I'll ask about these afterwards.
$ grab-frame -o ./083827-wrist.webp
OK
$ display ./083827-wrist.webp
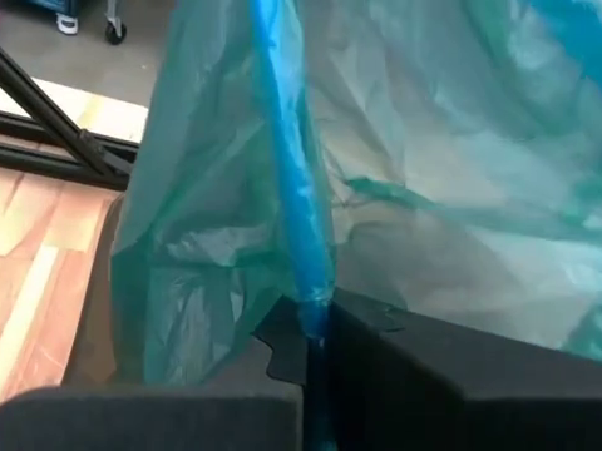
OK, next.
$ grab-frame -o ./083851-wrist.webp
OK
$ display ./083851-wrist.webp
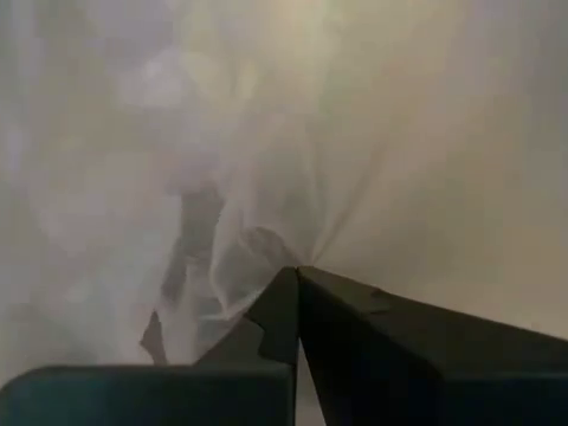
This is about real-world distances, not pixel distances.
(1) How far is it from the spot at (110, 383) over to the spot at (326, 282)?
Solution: Roughly 2.4 inches in a straight line.
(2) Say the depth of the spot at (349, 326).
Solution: 2.8 inches from the camera.
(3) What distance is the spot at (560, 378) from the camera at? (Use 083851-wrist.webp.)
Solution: It's roughly 1.4 inches from the lens.
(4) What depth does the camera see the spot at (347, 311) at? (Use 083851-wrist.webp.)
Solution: Approximately 2.8 inches.
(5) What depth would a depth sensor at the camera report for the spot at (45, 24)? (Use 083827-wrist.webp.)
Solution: Estimated at 77.8 inches.
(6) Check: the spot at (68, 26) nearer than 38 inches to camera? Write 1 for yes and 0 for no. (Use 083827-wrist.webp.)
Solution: 0
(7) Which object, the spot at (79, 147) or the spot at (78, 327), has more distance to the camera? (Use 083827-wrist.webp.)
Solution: the spot at (79, 147)
